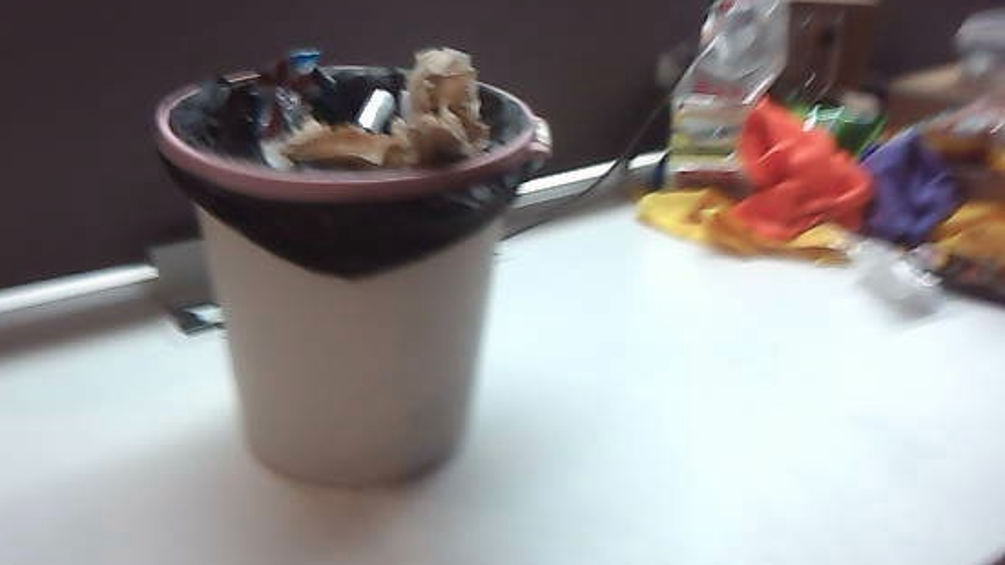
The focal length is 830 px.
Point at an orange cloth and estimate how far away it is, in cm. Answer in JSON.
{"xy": [808, 184], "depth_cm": 99.3}
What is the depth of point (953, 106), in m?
1.140
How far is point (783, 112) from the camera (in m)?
1.032
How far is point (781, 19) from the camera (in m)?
1.057
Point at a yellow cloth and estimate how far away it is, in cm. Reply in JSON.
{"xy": [695, 214], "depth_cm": 102.3}
